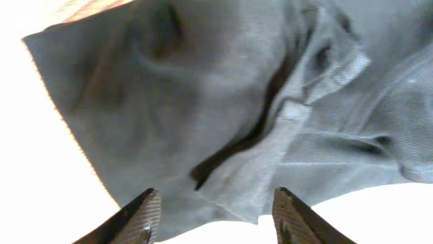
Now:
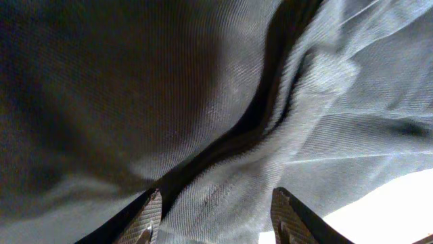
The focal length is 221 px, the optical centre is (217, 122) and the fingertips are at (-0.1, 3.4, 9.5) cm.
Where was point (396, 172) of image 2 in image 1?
[366, 181]
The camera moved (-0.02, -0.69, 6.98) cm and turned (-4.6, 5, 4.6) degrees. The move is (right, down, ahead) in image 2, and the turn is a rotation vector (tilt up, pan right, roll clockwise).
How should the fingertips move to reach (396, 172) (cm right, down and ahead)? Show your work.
Same point in image 1: (366, 181)
Lens distortion: small
Corrected for the turn = (366, 181) rotated by (4.6, -5, -4.6) degrees = (341, 149)
Disparity in x = 341 - 396 = -55 px
Pixels from centre = 341 - 217 = 124 px
Depth = (focal length * move right - pixels from centre * move ahead) / disparity = (221 * (-0.02) - 124 * 6.98) / (-55) = (-4.42 - 865.52) / (-55) = -869.94 / (-55) = 15.8 cm
Right of the camera: about 13.0 cm
Down from the camera: about 3.6 cm
From the fingertips = (right, down, depth) - fingertips = (13.0, 3.6, 15.8) - (-0.1, 3.4, 9.5) = (13.1, 0.2, 6.3) cm
Between the fingers? no
